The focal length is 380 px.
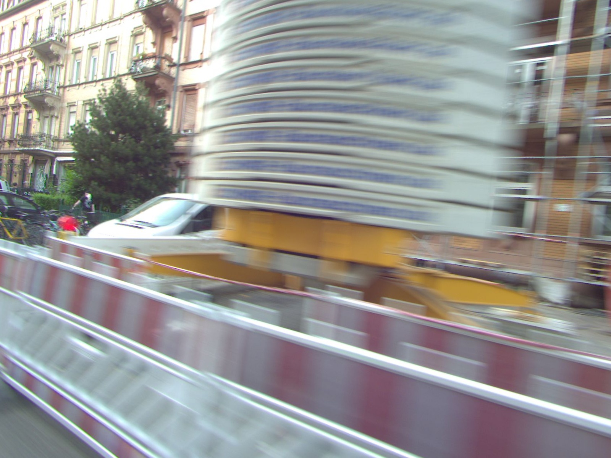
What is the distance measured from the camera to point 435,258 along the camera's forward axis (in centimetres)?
1210

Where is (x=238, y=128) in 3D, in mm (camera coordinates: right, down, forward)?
(-668, -974, 3852)

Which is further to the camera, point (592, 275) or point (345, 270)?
point (592, 275)

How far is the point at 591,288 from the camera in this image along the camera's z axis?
9740 millimetres

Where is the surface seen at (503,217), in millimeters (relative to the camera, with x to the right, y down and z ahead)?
(1807, -98, 3356)

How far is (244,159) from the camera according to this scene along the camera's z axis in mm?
3761

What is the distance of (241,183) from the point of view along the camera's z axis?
3.76 metres

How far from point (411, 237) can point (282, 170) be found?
1308 mm

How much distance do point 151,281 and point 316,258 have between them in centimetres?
382

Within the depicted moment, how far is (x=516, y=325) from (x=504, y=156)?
373 centimetres

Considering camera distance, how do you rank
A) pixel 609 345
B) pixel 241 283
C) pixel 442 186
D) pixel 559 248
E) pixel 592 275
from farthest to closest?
1. pixel 559 248
2. pixel 592 275
3. pixel 609 345
4. pixel 241 283
5. pixel 442 186

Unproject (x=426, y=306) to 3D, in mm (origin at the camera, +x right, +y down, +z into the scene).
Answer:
(1154, 705, 3504)

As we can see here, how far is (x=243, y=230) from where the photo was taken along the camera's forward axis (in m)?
3.84

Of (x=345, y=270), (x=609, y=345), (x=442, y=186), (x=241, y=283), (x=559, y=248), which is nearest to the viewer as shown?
(x=442, y=186)

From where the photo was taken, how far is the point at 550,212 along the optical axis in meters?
10.5

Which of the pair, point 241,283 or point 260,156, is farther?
point 241,283

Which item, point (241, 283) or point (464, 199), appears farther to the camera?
point (241, 283)

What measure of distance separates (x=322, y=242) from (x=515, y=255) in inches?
376

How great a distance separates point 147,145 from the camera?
17.2 m

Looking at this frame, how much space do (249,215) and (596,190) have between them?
9381 millimetres

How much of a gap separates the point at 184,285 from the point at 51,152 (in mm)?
26272

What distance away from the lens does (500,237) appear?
3342 mm

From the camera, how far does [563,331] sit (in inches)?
222
